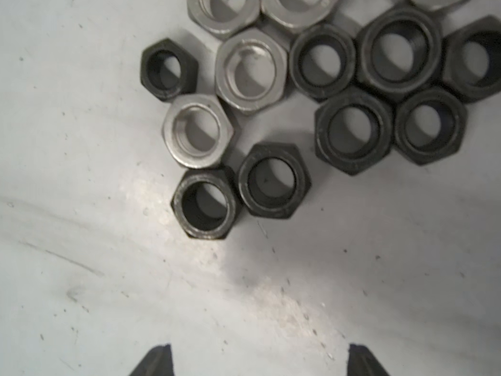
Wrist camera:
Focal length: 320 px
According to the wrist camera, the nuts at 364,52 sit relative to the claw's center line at 3.0 inches up.
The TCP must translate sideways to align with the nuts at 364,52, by 1.2 inches right.
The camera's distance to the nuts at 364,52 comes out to 3.9 inches.
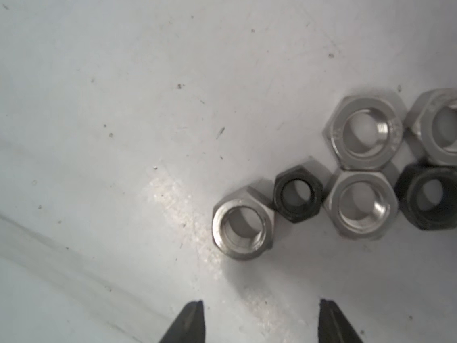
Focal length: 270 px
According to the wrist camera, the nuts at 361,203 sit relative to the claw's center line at 1.1 inches up.
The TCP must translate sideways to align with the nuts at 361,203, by 1.4 inches right.
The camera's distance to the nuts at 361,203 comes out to 4.1 inches.
